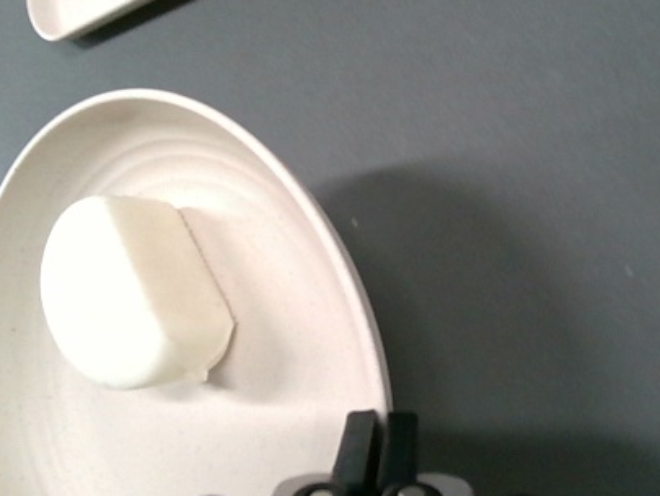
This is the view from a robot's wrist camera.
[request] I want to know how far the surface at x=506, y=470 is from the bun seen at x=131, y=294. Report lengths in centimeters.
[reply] 13.7
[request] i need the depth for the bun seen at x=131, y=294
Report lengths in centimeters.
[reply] 19.9
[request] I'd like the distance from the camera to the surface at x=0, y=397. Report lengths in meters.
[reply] 0.281
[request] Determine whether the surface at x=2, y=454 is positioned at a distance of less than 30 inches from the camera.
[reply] Yes.
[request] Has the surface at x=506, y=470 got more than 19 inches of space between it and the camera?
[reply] No.
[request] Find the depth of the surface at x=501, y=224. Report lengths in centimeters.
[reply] 21.5
